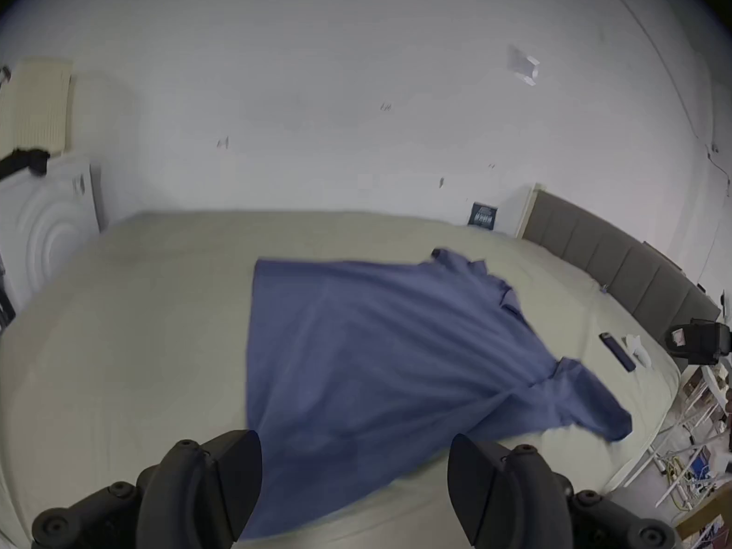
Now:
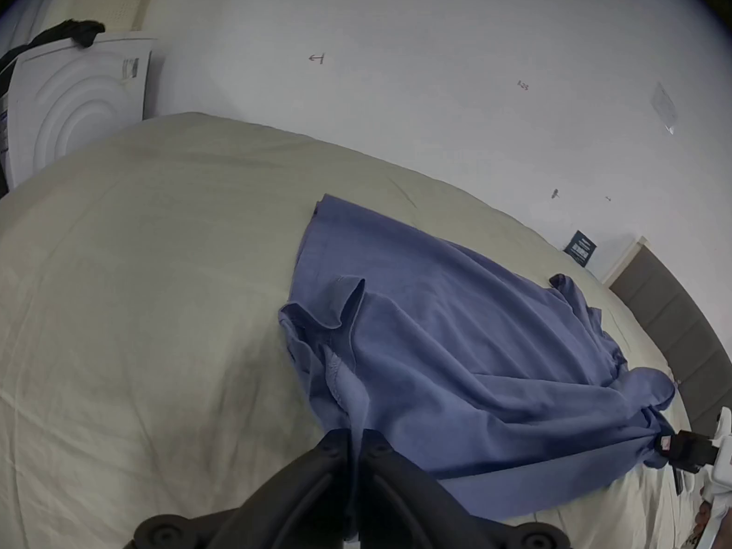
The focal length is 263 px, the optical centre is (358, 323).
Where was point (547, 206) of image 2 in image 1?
[439, 194]
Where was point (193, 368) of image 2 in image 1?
[222, 351]
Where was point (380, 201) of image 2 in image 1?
[295, 248]
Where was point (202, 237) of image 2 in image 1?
[202, 301]
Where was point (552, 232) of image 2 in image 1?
[453, 214]
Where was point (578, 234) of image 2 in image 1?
[475, 205]
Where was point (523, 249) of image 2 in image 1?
[413, 240]
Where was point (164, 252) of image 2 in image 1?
[186, 313]
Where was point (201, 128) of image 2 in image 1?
[157, 227]
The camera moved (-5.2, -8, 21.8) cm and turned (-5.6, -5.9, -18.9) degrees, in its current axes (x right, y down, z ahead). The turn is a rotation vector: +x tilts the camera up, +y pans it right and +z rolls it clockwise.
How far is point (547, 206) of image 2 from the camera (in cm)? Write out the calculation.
Same point in image 1: (439, 194)
Lens distortion: too large to triangulate
Depth by eye ≈ 80.2 cm
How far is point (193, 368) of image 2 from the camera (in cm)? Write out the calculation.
Same point in image 1: (222, 351)
Lens distortion: too large to triangulate
Depth by eye ≈ 13.9 cm
